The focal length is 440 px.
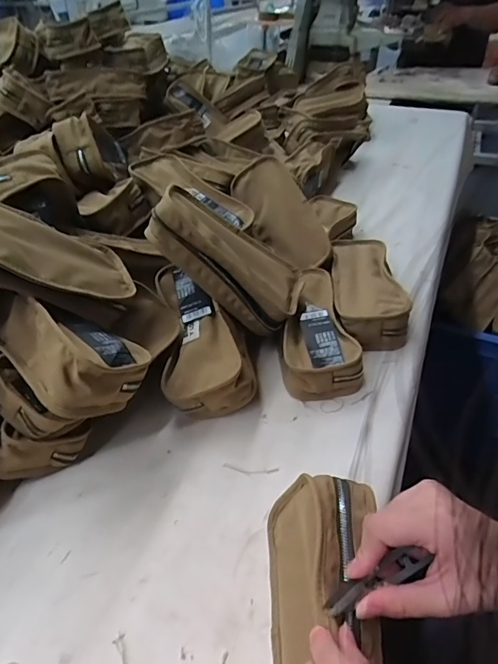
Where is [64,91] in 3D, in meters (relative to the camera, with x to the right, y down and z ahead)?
(-0.360, -0.471, 0.868)

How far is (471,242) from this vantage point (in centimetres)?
134.3

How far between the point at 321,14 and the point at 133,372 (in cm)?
203.0

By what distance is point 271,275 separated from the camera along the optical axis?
1.687 feet

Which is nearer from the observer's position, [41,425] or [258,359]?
[41,425]

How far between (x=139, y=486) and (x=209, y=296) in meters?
0.21

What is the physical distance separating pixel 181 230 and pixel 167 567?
12.15 inches

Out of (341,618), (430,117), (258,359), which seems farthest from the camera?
(430,117)

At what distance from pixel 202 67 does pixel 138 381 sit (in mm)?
1119

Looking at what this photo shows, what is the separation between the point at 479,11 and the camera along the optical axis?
4.771 feet

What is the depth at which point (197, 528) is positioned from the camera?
15.08 inches

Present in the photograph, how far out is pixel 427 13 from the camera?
1499mm

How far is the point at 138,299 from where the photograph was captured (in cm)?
47.9

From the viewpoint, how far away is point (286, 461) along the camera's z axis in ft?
1.41

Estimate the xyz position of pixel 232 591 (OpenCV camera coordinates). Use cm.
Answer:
(-1.3, 20.2, 34.5)

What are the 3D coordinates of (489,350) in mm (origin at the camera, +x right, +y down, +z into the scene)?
(533, 40, 985)

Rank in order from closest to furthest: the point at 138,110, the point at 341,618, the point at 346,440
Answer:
1. the point at 341,618
2. the point at 346,440
3. the point at 138,110

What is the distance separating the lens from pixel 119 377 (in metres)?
0.37

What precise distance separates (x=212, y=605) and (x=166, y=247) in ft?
1.07

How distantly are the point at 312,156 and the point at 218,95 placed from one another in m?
0.49

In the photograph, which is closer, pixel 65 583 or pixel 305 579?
pixel 305 579

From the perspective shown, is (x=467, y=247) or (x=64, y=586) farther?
(x=467, y=247)

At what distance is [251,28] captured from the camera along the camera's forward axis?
211.8 centimetres
